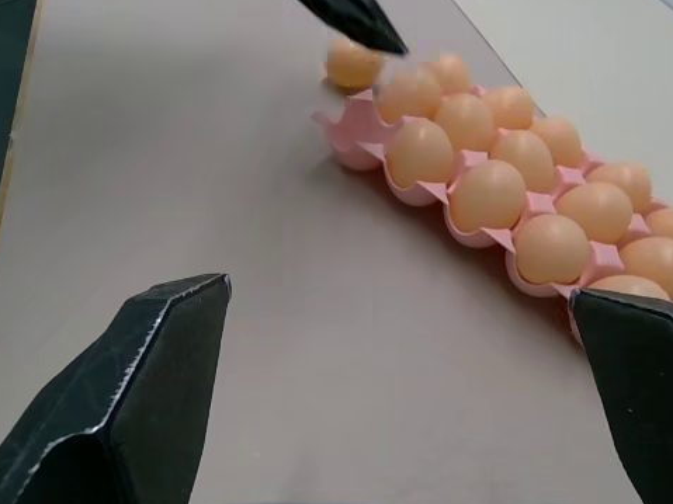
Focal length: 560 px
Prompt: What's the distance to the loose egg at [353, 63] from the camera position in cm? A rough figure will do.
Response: 39

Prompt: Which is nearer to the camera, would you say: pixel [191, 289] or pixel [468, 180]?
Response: pixel [191, 289]

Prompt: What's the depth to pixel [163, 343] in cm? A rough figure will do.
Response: 7

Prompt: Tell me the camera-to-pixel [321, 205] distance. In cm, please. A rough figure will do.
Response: 33

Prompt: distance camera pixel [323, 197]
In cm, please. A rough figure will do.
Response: 34

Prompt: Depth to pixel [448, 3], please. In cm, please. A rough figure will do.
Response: 59

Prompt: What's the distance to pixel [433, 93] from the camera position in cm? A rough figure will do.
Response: 34

